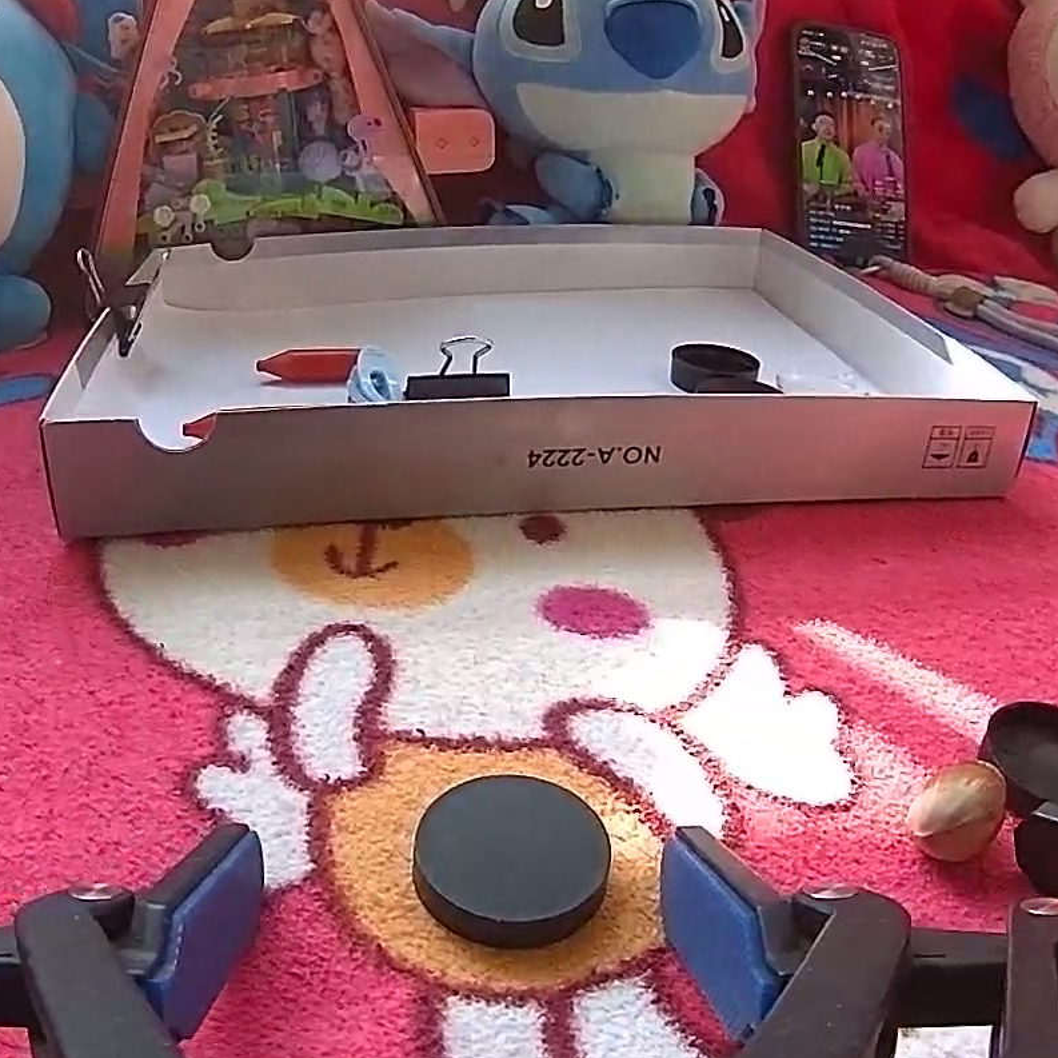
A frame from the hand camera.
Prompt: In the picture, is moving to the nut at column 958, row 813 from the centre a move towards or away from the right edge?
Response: towards

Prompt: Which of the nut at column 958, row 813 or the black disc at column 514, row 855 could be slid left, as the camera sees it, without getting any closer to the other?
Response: the black disc

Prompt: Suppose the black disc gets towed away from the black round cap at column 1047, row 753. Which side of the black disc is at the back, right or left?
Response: right

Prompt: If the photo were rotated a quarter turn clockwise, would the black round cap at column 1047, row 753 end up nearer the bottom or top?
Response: bottom

